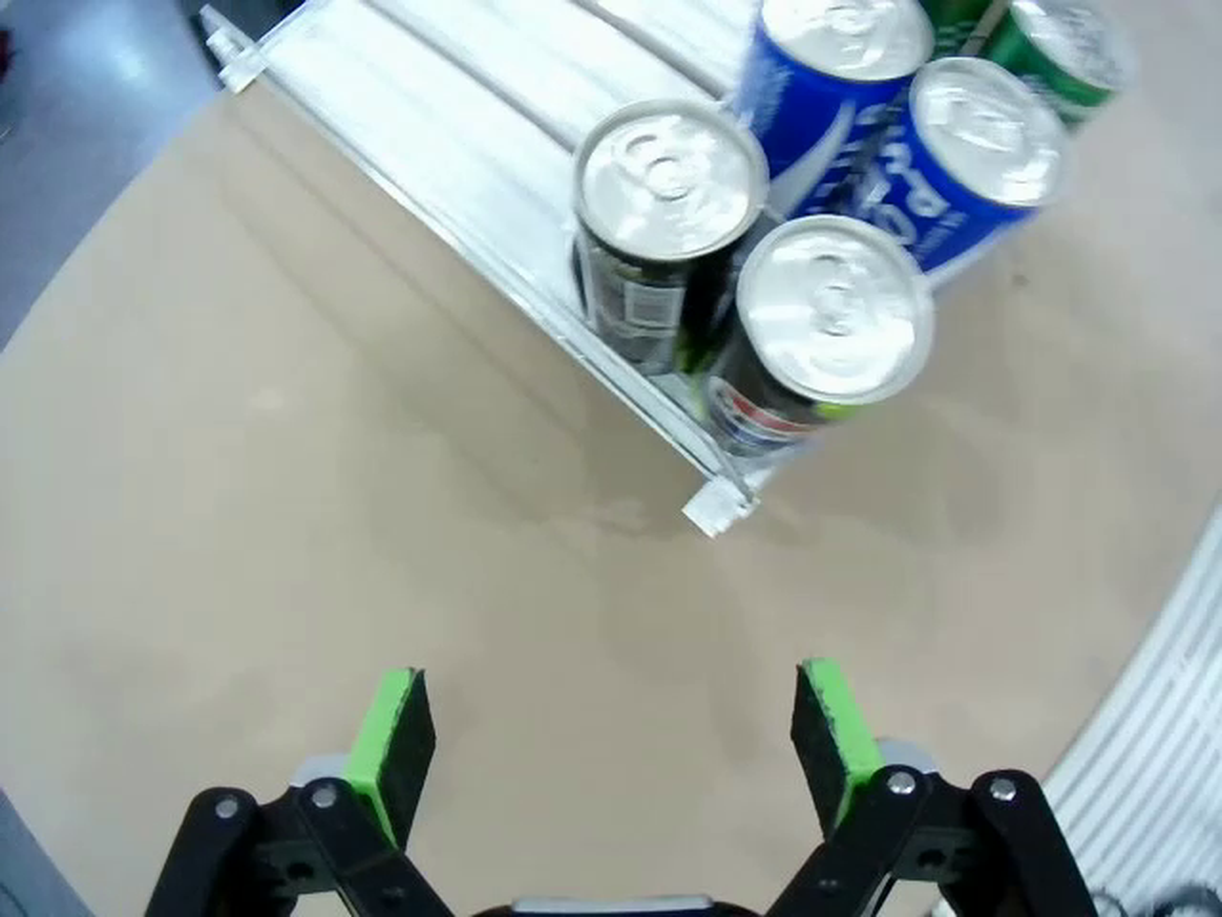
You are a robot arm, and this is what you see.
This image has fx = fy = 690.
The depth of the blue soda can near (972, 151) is 0.156 m.
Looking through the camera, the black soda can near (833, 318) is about 0.170 m away.
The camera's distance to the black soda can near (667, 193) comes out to 0.174 m.
